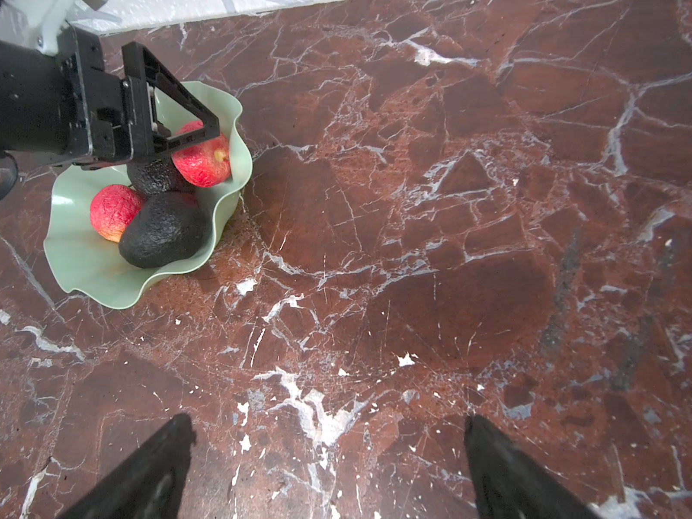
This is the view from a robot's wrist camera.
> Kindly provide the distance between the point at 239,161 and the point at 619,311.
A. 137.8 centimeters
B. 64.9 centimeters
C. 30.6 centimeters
C
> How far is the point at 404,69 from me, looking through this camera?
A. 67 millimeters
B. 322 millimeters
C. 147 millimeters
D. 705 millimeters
B
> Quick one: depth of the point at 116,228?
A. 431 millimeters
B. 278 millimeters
B
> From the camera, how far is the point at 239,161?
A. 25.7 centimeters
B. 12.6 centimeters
A
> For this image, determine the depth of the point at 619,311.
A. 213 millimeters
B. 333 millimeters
A
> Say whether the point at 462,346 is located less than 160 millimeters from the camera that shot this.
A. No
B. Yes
A
